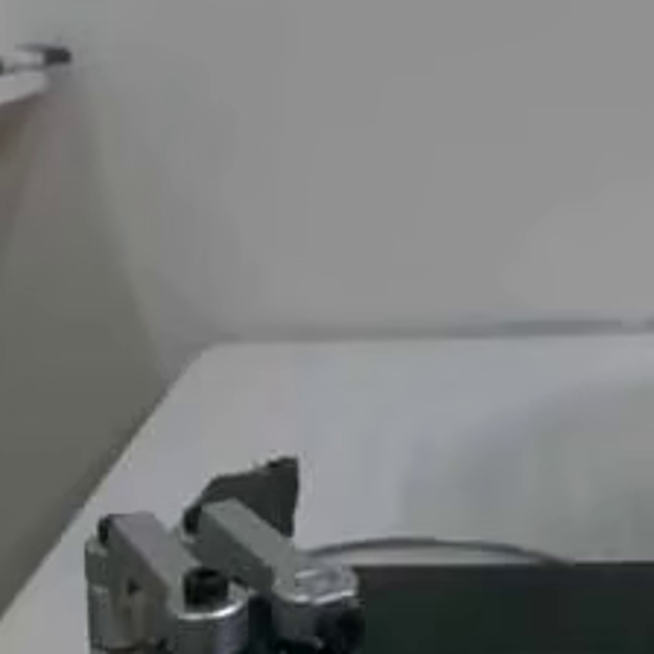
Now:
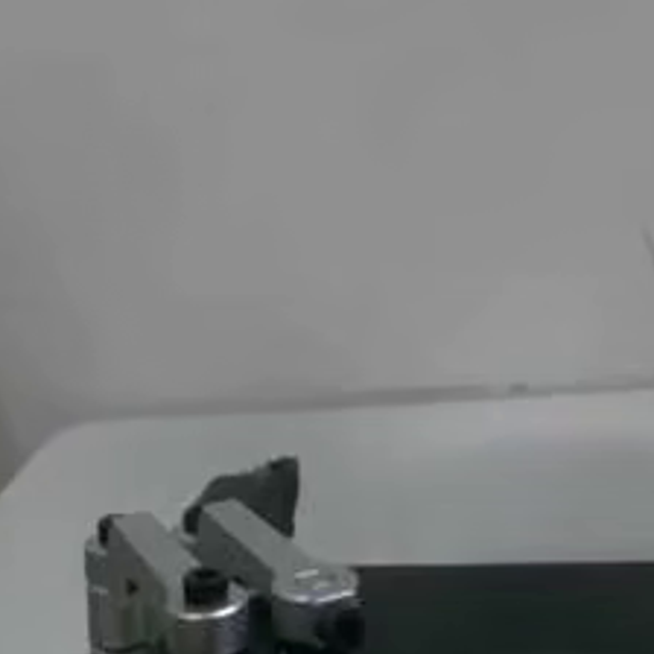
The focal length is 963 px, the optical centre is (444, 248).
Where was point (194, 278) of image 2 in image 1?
[335, 207]
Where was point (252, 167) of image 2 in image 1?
[396, 98]
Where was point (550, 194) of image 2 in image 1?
out of view
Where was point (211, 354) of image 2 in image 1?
[349, 282]
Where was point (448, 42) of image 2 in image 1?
out of view
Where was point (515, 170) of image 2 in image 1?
out of view
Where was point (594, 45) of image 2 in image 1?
out of view
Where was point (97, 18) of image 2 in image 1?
out of view
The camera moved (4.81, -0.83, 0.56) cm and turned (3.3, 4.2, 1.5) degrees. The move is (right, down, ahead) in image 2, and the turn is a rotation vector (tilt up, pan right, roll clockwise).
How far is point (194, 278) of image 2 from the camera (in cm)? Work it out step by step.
Match in image 1: (335, 207)
Lens distortion: small
With the camera's turn undone = (335, 207) rotated by (-3.3, -4.2, -1.5) degrees = (263, 266)
Parallax in x = 263 - 194 = 69 px
Pixels from centre = 263 - 444 = -181 px
Depth = (focal length * move right - pixels from centre * move ahead) / parallax = (963 * 4.81 - (-181) * 0.56) / 69 = (4632.03 - (-101.36)) / 69 = 4733.39 / 69 = 68.6 cm
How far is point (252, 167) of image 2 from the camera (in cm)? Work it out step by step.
Match in image 1: (396, 98)
Lens distortion: small
With the camera's turn undone = (396, 98) rotated by (-3.3, -4.2, -1.5) degrees = (322, 156)
Parallax in x = 322 - 252 = 70 px
Pixels from centre = 322 - 444 = -122 px
Depth = (focal length * move right - pixels from centre * move ahead) / parallax = (963 * 4.81 - (-122) * 0.56) / 70 = (4632.03 - (-68.32)) / 70 = 4700.35 / 70 = 67.1 cm
